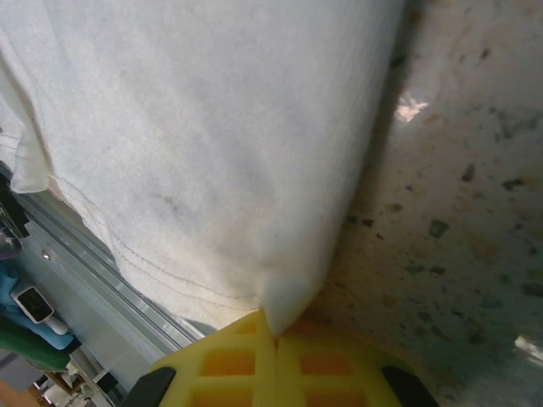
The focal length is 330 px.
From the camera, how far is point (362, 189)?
0.180 feet

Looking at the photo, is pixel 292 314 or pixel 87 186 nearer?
pixel 292 314

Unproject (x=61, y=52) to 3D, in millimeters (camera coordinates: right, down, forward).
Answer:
(-53, -39, 82)

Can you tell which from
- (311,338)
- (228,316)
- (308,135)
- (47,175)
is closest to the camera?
(308,135)

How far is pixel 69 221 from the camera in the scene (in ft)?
0.621

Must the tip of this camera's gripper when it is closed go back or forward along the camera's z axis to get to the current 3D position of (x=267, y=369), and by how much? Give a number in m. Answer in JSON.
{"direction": "back", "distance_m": 0.031}

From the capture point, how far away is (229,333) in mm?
76

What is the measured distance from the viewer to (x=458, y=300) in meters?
0.055

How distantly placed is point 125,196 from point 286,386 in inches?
2.74

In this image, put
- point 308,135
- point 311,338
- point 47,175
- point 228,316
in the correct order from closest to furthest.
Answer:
point 308,135, point 311,338, point 228,316, point 47,175

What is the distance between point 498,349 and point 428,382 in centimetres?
2.2

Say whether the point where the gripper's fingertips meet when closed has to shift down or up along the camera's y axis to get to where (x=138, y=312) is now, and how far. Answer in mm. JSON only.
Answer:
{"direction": "down", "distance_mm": 30}

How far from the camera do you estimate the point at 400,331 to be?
68mm

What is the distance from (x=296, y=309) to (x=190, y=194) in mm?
36

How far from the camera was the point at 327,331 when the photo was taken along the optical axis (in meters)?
0.077

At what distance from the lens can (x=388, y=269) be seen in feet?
0.198

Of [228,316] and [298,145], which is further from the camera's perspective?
[228,316]

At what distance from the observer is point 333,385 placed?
5.7 cm

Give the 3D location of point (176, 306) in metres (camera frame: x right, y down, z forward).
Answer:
(-0.031, 0.032, 0.106)

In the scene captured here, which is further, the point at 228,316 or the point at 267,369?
the point at 228,316

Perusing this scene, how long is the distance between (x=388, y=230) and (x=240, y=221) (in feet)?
0.103

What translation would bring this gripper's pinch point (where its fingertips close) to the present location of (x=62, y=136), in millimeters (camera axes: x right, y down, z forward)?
(-68, -57, 12)

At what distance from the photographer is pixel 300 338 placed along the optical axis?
7.4 centimetres

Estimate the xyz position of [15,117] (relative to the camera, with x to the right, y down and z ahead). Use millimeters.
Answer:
(-93, -32, 118)

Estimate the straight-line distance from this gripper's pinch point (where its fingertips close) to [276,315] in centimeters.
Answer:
2.0

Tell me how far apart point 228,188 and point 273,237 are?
0.54 inches
